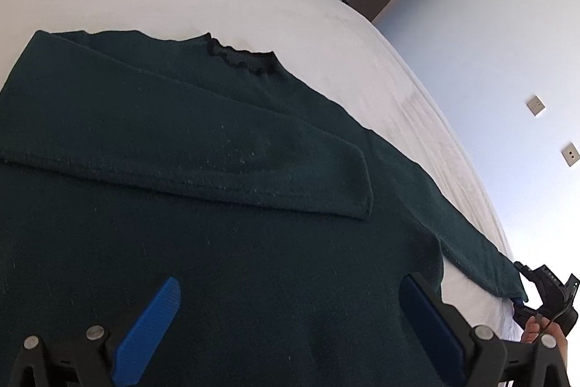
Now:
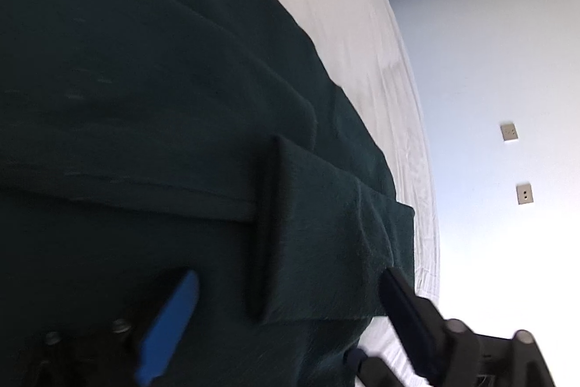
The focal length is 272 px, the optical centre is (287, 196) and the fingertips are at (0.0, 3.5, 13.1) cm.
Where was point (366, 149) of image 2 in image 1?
[403, 165]
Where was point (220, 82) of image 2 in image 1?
[301, 144]
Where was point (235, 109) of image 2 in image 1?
[314, 156]
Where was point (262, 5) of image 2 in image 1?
[303, 95]
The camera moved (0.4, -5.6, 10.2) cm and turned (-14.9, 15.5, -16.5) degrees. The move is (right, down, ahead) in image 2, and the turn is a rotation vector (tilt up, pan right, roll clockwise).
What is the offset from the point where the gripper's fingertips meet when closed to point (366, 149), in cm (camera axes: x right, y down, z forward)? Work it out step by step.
In image 1: (403, 165)
Lens distortion: too large to triangulate
Estimated depth ≈ 25.9 cm
Right of the camera ≈ 7.8 cm
Down from the camera ≈ -4.6 cm
Offset = (right, down, depth) − fingertips = (7.8, -4.6, 25.9) − (0.0, 3.5, 13.1) = (7.8, -8.1, 12.8) cm
Would the fingertips close on that exact spot? no
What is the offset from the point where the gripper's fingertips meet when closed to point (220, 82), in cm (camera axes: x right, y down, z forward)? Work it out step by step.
In image 1: (301, 144)
Lens distortion: too large to triangulate
Estimated depth ≈ 12.3 cm
Right of the camera ≈ -3.3 cm
Down from the camera ≈ -5.6 cm
Offset = (right, down, depth) − fingertips = (-3.3, -5.6, 12.3) − (0.0, 3.5, 13.1) = (-3.3, -9.1, -0.8) cm
Would the fingertips close on that exact spot? no
